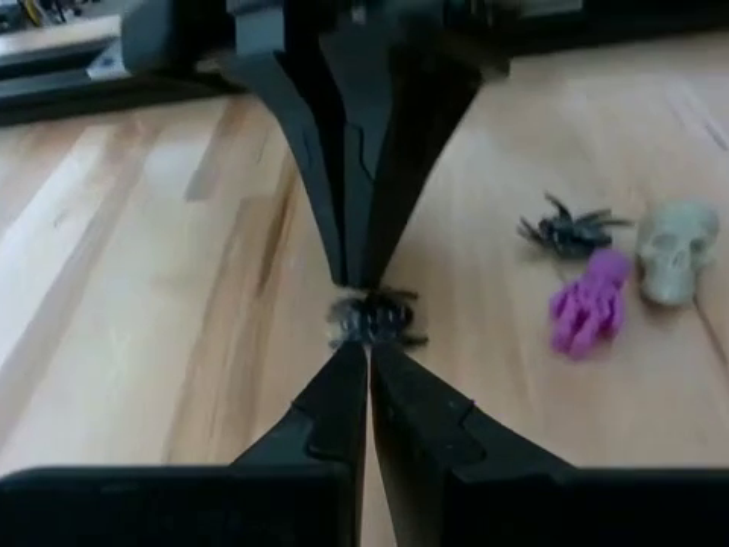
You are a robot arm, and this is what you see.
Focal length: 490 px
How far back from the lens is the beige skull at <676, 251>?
The depth is 135 millimetres.
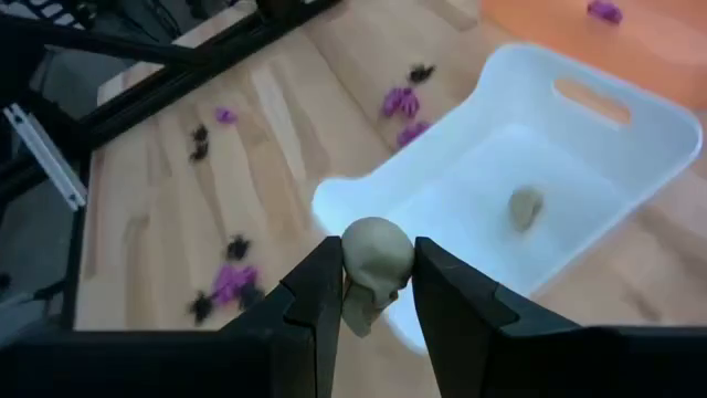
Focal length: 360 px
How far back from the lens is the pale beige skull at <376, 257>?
The depth is 97 millimetres.
